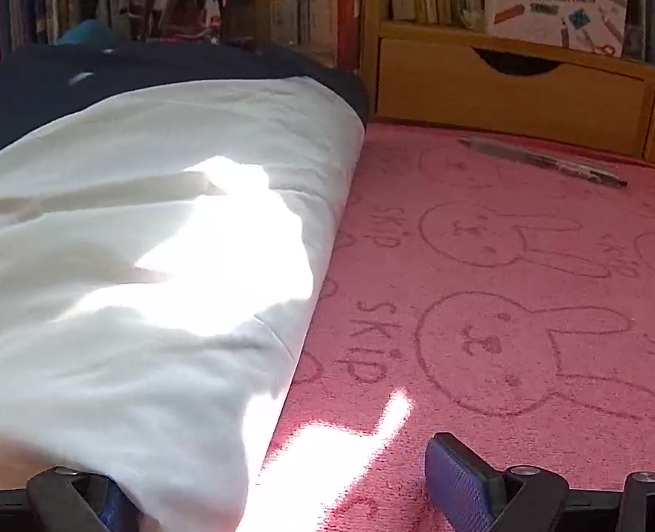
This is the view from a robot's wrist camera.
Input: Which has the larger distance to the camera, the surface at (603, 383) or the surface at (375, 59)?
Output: the surface at (375, 59)
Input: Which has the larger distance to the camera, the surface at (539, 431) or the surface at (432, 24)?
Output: the surface at (432, 24)
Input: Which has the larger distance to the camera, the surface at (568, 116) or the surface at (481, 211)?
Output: the surface at (568, 116)
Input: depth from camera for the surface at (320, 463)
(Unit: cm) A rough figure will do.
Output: 17 centimetres
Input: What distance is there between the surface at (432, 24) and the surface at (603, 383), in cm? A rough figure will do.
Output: 39 centimetres
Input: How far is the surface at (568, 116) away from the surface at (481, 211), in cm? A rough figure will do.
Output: 18 centimetres
